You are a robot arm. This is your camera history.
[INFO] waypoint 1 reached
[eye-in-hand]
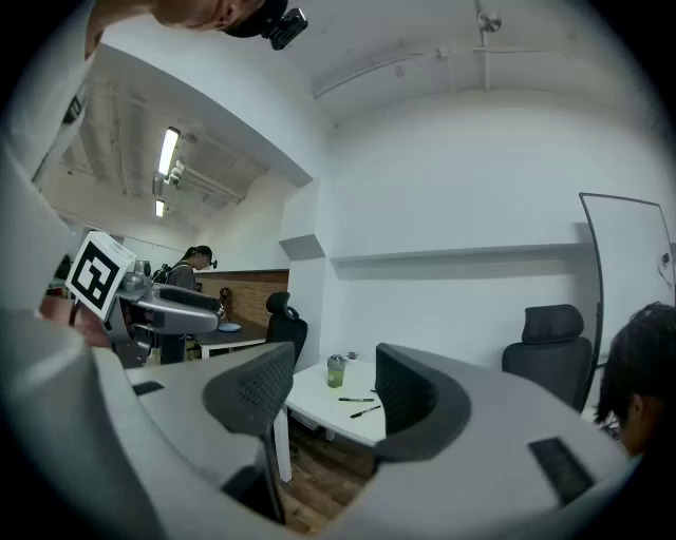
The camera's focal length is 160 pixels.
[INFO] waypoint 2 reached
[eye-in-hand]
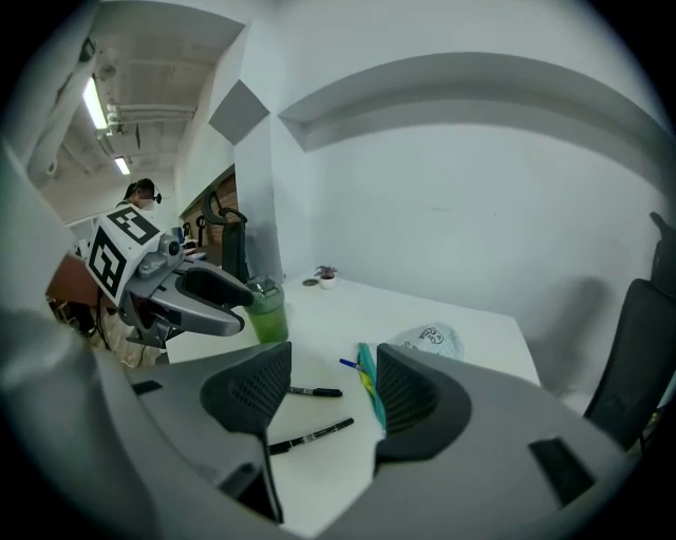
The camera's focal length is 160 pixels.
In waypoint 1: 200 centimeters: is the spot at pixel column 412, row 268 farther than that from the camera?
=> no
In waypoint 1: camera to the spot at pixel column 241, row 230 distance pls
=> Roughly 229 centimeters from the viewpoint.
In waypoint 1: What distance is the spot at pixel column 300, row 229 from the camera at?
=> 118 centimeters, roughly.
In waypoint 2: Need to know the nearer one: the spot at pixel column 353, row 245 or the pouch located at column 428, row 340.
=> The pouch located at column 428, row 340, by the look of it.
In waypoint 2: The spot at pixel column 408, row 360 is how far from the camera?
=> 7 centimeters or so.
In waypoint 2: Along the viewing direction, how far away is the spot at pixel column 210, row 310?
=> Around 14 centimeters.
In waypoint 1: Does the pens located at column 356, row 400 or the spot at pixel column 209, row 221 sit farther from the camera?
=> The spot at pixel column 209, row 221 is further away.
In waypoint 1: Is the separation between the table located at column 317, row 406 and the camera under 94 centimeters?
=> yes
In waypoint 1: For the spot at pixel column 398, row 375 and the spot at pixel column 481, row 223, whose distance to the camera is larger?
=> The spot at pixel column 481, row 223, by depth.
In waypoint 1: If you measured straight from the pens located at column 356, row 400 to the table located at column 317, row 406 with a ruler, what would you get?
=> approx 17 centimeters
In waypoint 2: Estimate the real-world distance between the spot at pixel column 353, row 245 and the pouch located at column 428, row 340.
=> Roughly 50 centimeters.
